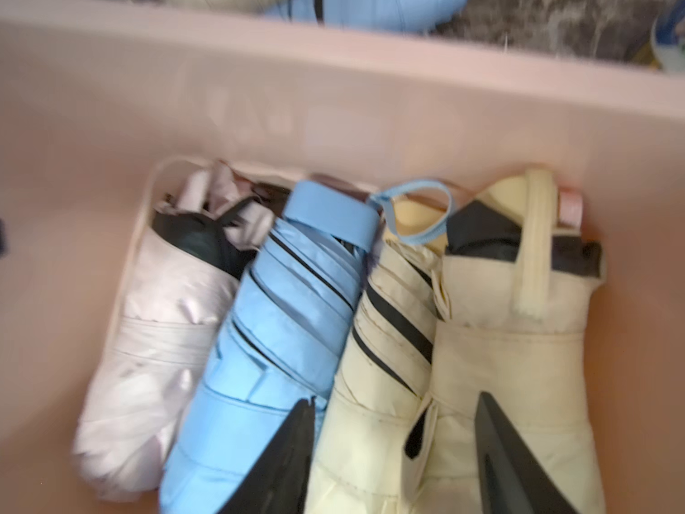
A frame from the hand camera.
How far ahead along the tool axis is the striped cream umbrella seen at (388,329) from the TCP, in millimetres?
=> 53
